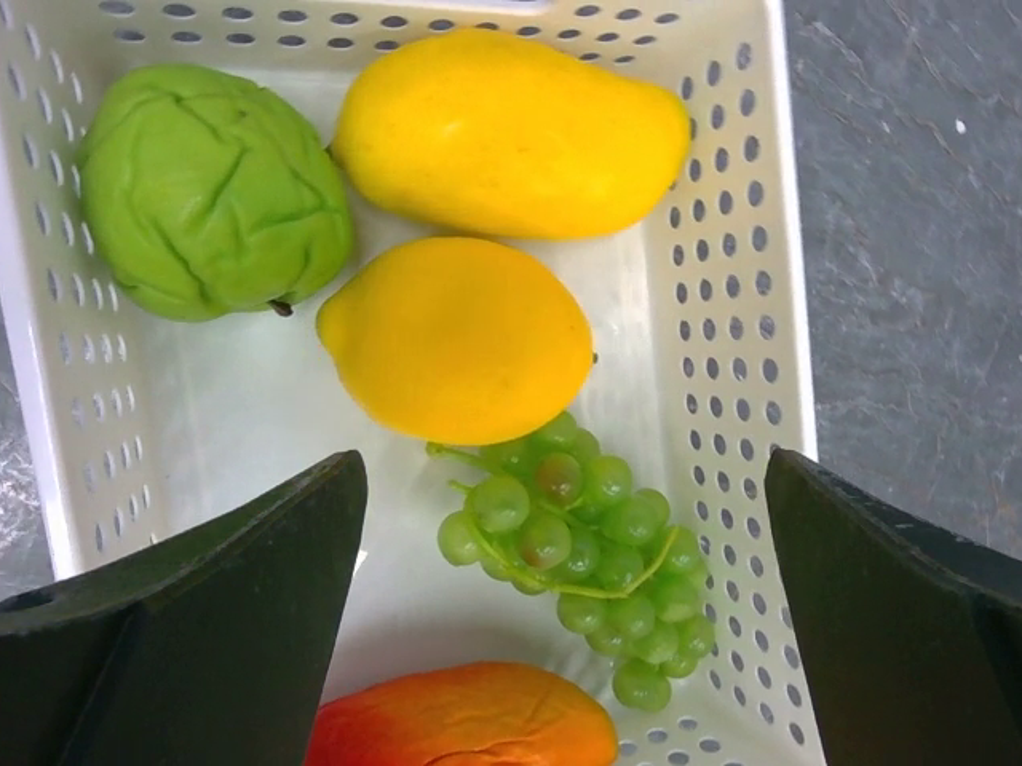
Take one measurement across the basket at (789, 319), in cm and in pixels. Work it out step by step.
True size: about 20.9 cm
Edges: (16, 383), (812, 383)
Apparent size = 812 - 16 = 796 px
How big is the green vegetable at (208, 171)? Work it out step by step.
True size: about 6.3 cm
Edges: (188, 65), (235, 311)
Apparent size = sqrt((235 - 188)^2 + (311 - 65)^2) = 250 px
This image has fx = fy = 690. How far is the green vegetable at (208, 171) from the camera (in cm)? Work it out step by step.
Depth = focal length * true size / apparent size = 690 * 6.3 / 250 = 17.4 cm
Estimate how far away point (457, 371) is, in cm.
20.4
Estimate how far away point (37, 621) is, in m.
0.066
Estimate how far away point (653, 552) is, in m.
0.257
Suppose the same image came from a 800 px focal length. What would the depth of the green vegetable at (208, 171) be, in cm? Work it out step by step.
Depth = focal length * true size / apparent size = 800 * 6.3 / 250 = 20.2 cm
